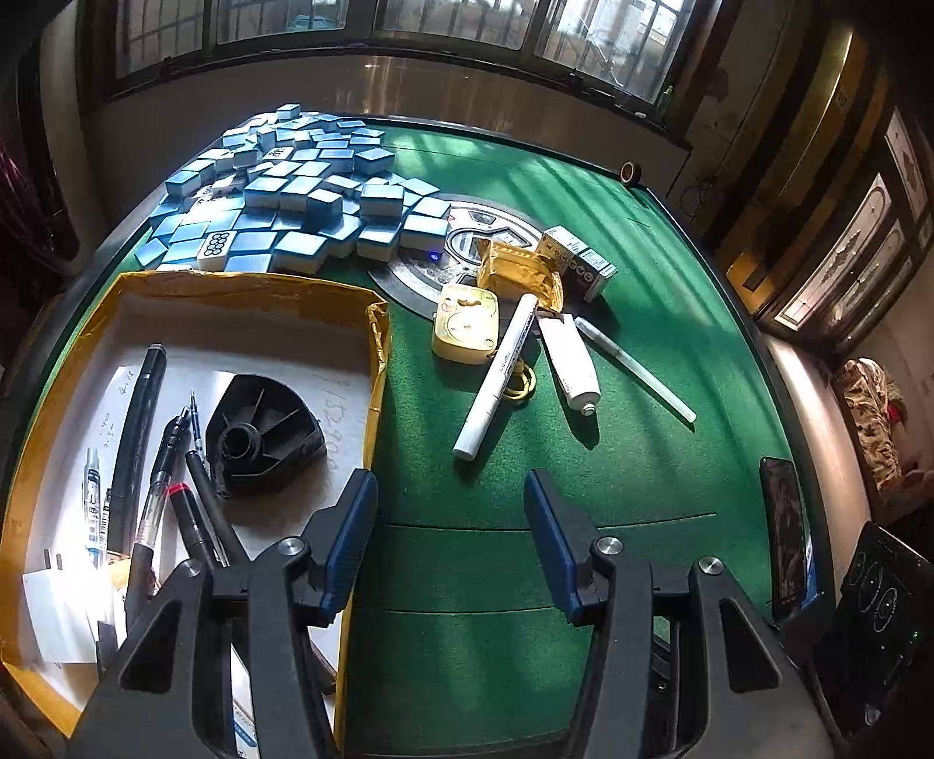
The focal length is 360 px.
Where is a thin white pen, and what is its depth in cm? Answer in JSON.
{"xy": [635, 371], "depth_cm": 28.0}
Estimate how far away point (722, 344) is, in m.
0.352
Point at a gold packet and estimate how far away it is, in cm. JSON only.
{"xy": [519, 274], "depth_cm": 28.2}
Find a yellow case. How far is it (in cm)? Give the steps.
Pixel: (467, 324)
Opposite edges: (434, 319), (498, 330)
Span in the image = sqrt((498 - 434)^2 + (330 - 319)^2) = 65 px
True span: about 4.6 cm
Depth = focal length * true span / span in the image = 360 * 4.6 / 65 = 25.5 cm
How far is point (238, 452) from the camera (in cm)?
15.2
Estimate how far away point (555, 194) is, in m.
0.463
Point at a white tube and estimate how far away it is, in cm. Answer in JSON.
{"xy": [569, 364], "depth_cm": 25.3}
